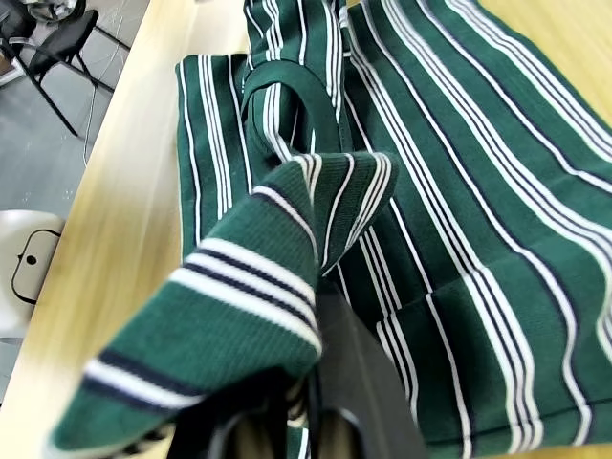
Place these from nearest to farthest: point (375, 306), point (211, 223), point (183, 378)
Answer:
point (183, 378) < point (375, 306) < point (211, 223)

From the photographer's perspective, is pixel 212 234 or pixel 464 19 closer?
pixel 212 234

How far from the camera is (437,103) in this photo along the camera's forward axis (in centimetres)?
18.1

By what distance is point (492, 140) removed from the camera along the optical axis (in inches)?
6.31

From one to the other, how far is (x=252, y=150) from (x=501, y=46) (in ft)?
0.56

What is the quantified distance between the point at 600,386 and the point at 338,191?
13.1cm

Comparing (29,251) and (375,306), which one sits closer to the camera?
(375,306)

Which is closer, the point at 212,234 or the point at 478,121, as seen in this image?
the point at 212,234

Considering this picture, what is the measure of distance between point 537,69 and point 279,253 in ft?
0.67

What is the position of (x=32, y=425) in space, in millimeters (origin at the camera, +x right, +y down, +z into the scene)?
(-183, 120, 190)

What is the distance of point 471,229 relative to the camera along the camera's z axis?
14.6 cm

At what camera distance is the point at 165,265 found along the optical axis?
202mm

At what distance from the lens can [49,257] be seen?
0.24 metres

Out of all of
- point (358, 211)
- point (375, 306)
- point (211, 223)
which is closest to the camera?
point (358, 211)

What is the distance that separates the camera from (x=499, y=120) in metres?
0.16

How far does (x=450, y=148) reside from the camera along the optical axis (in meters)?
0.17

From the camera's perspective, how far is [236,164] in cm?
20.3

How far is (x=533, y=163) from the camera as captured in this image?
14.9 centimetres

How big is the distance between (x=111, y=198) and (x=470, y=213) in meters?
0.28

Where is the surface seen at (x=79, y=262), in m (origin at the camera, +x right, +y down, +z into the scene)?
(-0.181, 0.012, 0.233)

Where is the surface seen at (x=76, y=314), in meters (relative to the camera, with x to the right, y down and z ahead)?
(-0.169, 0.049, 0.213)

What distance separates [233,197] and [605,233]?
19.1 centimetres
